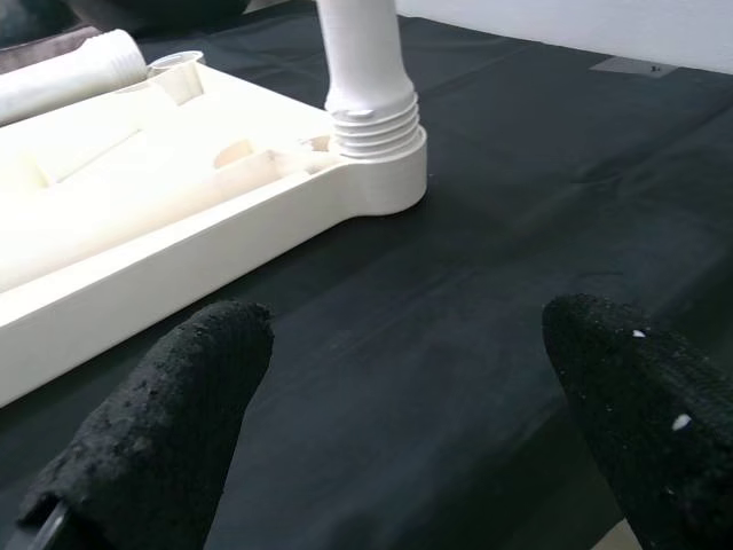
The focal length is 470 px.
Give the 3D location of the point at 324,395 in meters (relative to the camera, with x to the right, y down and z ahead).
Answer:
(-0.018, 0.047, 0.185)

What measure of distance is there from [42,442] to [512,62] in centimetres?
45.6

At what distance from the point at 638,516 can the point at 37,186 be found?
1.318 feet

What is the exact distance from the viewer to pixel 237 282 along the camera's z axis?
0.244 m

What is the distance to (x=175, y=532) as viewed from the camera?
0.209ft

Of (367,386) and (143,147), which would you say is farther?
(143,147)

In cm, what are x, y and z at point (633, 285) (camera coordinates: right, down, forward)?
(11.7, 0.4, 20.9)

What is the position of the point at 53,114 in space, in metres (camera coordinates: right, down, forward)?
(-0.250, -0.128, 0.369)

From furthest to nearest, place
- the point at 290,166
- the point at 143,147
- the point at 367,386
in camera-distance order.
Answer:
the point at 143,147 → the point at 290,166 → the point at 367,386

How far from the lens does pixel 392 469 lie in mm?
161

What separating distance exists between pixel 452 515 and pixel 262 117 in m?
0.291

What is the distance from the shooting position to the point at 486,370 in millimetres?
185

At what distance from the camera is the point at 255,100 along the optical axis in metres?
0.348

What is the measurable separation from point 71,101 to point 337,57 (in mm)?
279

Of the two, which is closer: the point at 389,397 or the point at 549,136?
the point at 389,397

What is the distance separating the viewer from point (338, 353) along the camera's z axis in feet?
0.655

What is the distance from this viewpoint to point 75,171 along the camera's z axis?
35.2cm

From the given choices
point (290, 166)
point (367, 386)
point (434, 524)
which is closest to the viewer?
point (434, 524)

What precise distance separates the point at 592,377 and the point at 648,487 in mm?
19

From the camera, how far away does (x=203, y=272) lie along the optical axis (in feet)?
0.746

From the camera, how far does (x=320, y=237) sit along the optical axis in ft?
0.866

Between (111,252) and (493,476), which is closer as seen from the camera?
(493,476)

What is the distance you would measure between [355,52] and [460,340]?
0.464 feet
